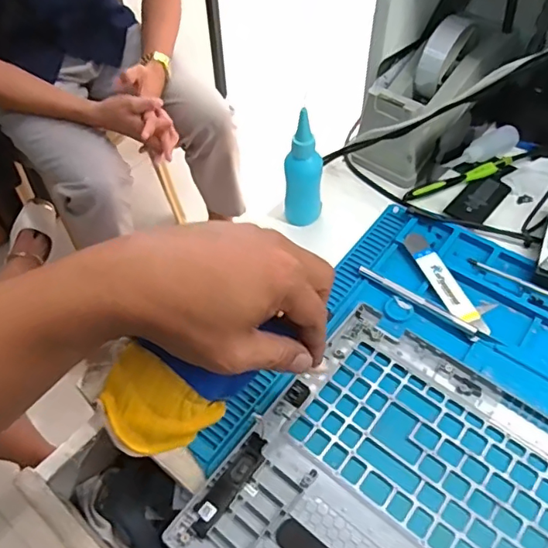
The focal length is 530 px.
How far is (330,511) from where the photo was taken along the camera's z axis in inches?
14.16

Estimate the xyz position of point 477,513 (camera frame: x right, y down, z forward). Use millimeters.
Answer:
(138, 163, 359)

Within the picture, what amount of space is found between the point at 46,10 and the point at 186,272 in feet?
2.830

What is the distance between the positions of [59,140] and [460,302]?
0.729 m

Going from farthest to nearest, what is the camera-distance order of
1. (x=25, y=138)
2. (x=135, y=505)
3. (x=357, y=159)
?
(x=25, y=138) → (x=357, y=159) → (x=135, y=505)

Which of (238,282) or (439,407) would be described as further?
(439,407)

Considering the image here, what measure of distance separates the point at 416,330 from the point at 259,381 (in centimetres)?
13.9

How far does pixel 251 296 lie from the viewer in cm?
28.7

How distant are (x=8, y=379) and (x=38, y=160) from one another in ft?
2.407

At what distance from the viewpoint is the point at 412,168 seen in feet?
1.758

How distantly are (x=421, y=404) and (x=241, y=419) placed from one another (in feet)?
0.453

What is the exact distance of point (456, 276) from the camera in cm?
48.5

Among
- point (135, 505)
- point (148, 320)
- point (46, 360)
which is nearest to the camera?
point (148, 320)

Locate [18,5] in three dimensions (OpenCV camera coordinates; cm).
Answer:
(-43.3, -45.7, 89.6)

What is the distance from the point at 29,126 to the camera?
35.80 inches

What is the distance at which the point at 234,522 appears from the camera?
0.356m

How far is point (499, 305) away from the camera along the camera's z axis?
46.2cm

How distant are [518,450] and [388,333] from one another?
12.7 centimetres

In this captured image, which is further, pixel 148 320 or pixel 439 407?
pixel 439 407

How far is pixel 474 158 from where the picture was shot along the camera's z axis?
1.809 feet

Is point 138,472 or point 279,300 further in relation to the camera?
point 138,472

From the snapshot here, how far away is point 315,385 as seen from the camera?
41.4 cm

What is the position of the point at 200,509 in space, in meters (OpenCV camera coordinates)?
(-0.050, 0.159, 0.355)
